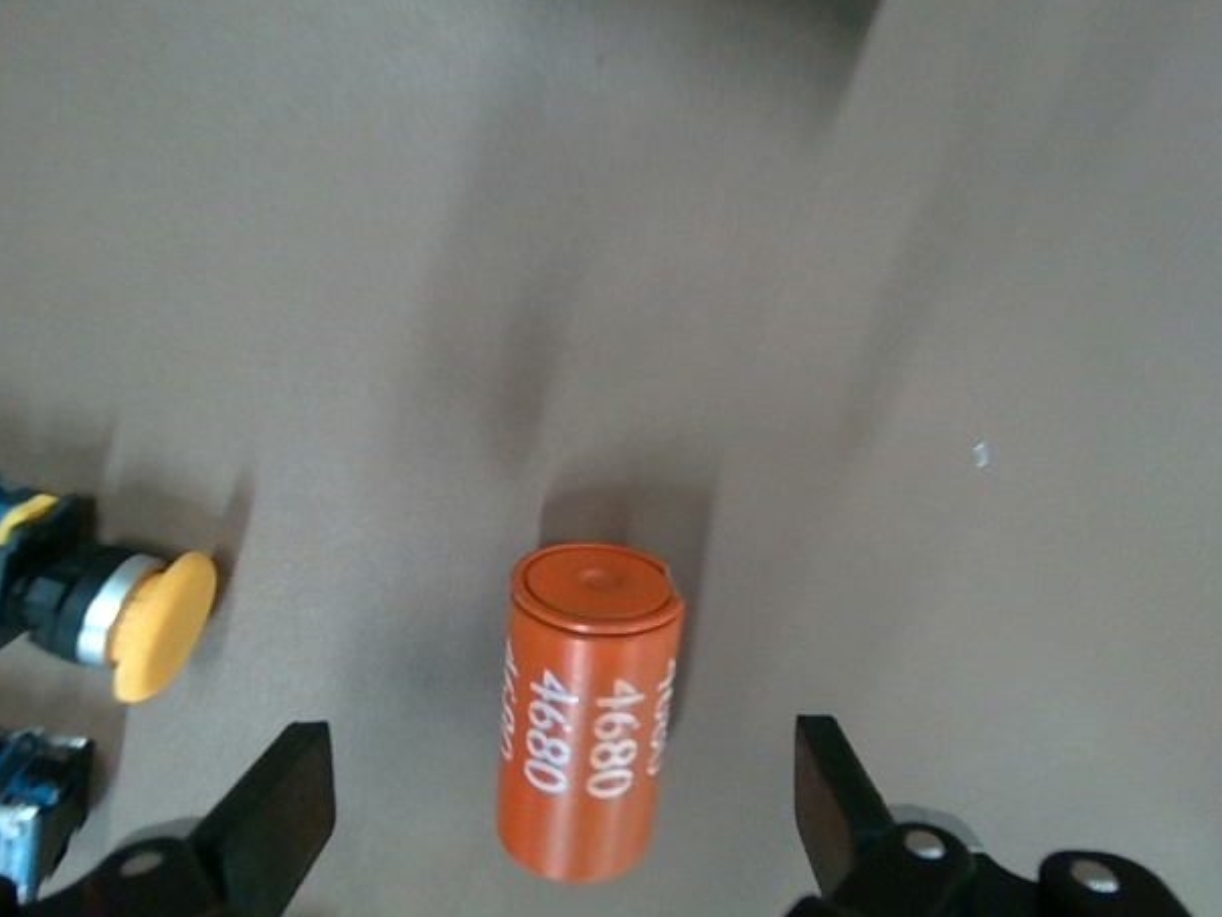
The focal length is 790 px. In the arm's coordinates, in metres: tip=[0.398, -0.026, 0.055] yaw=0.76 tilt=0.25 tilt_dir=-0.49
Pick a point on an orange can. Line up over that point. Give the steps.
Orange can: at (595, 622)
Spot straight below the gripper: (565, 665)
Offset right in the picture ≈ 0.008 m
Offset up in the picture ≈ 0.010 m
Picture right, in the arm's axes = (cos(yaw), sin(yaw)) = (cos(0.76), sin(0.76)) = (0.725, 0.689)
Picture up, in the arm's axes = (-sin(yaw), cos(yaw)) = (-0.689, 0.725)
Move = offset right × picture right + offset up × picture up = 0.008 × (0.725, 0.689) + 0.010 × (-0.689, 0.725) = (-0.001, 0.013) m
New position = tip + move = (0.398, -0.026) + (-0.001, 0.013) = (0.397, -0.013) m
Length of the move = √((-0.001)² + 0.013²) = 0.013 m
Lined up to begin with (within 0.02 m)? 0.013 < 0.02, so yes
